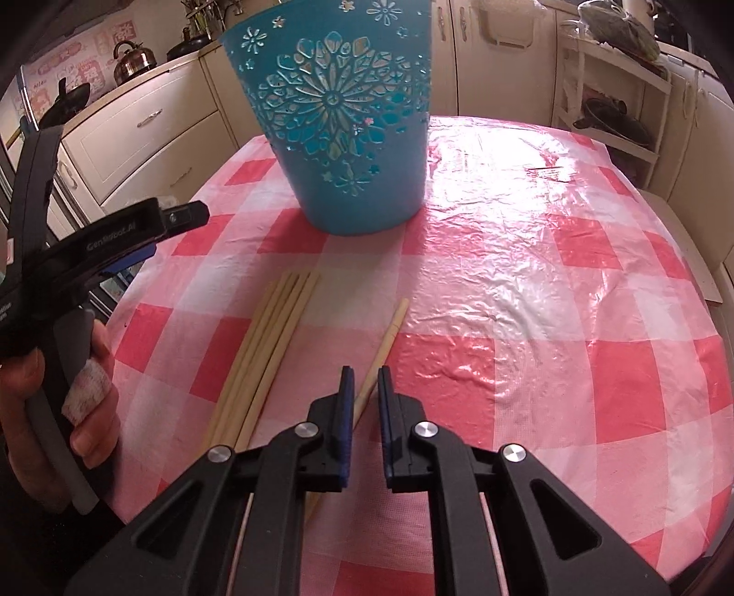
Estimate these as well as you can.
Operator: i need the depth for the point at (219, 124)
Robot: 104.4 cm
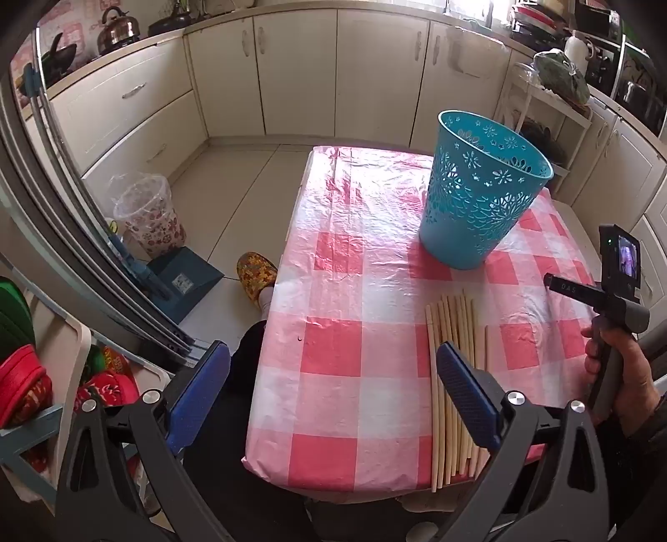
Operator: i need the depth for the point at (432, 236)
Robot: 28.8 cm
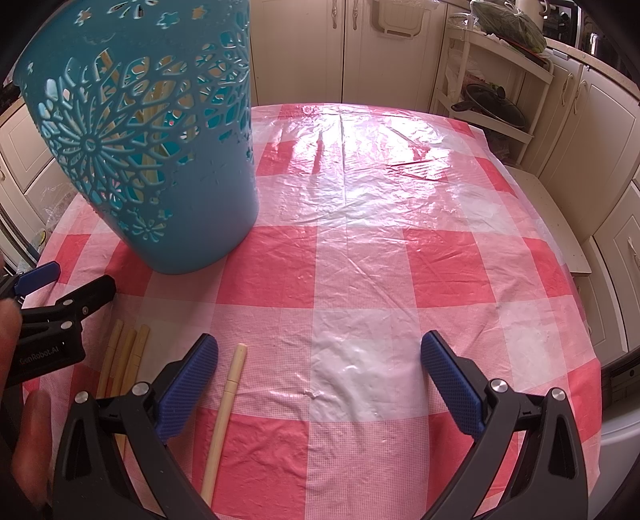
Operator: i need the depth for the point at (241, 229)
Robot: 14.2 cm
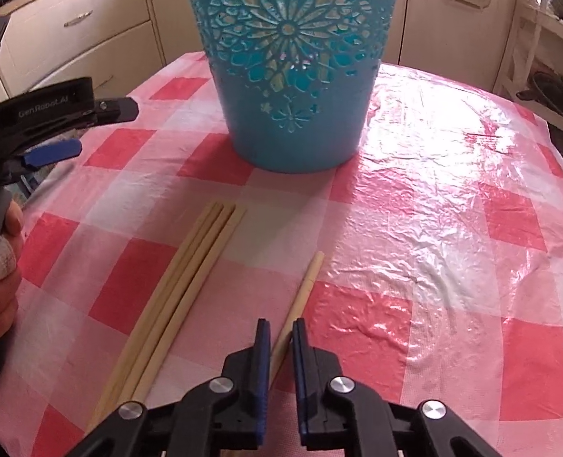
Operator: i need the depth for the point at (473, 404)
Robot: 9.3 cm
